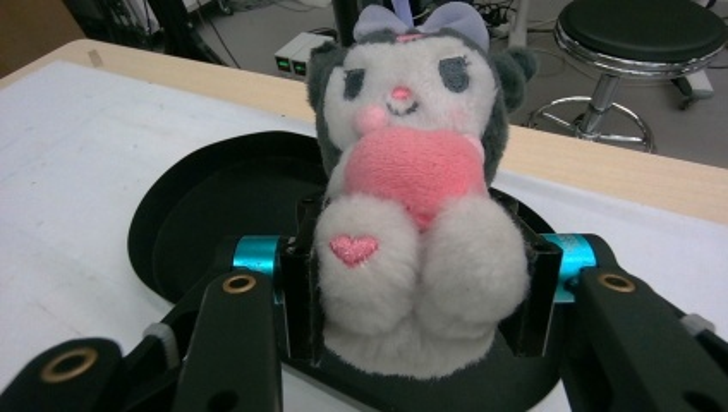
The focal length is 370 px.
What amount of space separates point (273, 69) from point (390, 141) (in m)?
1.897

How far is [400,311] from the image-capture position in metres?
0.069

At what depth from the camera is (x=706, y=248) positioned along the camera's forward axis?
23.5 centimetres

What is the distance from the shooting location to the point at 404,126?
0.255ft

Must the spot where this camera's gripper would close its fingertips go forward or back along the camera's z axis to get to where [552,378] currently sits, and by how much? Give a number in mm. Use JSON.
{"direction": "forward", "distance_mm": 75}

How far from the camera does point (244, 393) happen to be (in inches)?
1.85

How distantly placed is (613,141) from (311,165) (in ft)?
3.772

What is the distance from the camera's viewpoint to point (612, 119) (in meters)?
1.187

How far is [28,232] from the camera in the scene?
12.10 inches

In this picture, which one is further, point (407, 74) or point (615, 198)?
point (615, 198)

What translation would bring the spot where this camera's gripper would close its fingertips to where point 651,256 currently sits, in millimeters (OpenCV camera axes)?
(175, 26, 123)

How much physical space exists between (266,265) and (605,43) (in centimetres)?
91.2

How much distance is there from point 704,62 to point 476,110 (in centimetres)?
94.6

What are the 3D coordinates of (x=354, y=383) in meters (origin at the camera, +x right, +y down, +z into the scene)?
(-0.005, 0.098, 0.204)

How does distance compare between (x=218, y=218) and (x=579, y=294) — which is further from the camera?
(x=218, y=218)

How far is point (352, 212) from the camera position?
69 millimetres

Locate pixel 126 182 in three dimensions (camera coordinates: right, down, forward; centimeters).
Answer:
(-21.4, -2.0, 33.4)

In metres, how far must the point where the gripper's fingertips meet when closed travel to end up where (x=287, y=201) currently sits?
0.197

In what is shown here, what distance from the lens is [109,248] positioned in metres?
0.287

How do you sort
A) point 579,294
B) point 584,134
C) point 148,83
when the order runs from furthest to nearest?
1. point 584,134
2. point 148,83
3. point 579,294

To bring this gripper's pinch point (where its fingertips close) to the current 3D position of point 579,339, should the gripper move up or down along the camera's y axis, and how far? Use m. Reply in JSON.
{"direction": "down", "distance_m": 0.019}

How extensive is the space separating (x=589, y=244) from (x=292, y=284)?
65 mm

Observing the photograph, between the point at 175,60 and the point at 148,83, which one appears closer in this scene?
the point at 148,83

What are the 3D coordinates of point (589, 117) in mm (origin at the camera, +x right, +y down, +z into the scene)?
(669, -260, 1097)

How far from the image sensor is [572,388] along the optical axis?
0.236 ft

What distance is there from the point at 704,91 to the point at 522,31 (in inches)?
26.50

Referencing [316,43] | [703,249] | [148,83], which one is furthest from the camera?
[316,43]
